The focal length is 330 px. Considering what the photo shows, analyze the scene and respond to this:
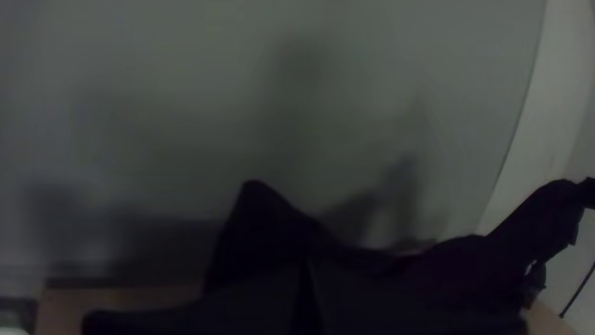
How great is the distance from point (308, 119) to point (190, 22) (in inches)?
12.91

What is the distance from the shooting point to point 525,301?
649 millimetres

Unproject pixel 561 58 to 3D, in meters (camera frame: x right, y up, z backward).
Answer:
(1.220, 0.525, -1.076)

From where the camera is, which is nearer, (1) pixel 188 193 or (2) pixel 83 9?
(2) pixel 83 9

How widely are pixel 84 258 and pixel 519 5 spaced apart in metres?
1.510

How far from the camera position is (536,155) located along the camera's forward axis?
1.266 metres

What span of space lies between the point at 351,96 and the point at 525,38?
802mm

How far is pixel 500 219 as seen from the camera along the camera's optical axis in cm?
134.3

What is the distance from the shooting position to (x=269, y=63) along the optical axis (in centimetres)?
62.9

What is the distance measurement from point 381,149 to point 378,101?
13.5 centimetres

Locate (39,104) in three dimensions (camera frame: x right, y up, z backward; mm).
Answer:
(-490, 125, -465)

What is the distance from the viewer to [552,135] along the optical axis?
1277mm

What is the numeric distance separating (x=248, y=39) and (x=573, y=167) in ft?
6.733

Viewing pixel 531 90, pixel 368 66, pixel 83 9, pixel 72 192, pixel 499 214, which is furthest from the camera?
pixel 499 214

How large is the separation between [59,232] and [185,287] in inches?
12.66

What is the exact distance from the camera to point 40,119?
1.562ft

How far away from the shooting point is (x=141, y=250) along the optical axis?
0.677m

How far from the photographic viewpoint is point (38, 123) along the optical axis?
477 mm

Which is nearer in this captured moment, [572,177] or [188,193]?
[188,193]

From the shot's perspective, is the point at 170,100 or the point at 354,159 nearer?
the point at 170,100

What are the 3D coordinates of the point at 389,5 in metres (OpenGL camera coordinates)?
(0.212, 0.381, -0.671)

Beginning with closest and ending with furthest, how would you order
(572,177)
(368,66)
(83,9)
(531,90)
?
(83,9), (368,66), (531,90), (572,177)

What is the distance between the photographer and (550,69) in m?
1.059
